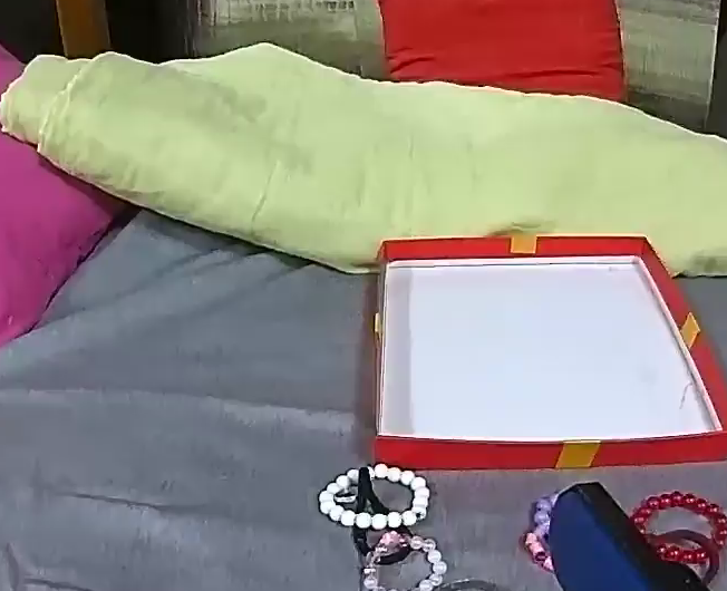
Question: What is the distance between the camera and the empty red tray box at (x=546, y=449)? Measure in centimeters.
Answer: 43.1 cm

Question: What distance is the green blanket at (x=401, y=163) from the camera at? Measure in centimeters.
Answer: 68.8 cm

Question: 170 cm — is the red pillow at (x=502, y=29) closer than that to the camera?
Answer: yep

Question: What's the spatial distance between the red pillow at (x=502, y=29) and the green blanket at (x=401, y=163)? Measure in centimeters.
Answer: 51.1 cm

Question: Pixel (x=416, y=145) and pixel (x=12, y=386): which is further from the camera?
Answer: pixel (x=416, y=145)

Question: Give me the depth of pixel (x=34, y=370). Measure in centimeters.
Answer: 52.5 cm

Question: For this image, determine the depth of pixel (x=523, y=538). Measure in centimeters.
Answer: 39.3 cm

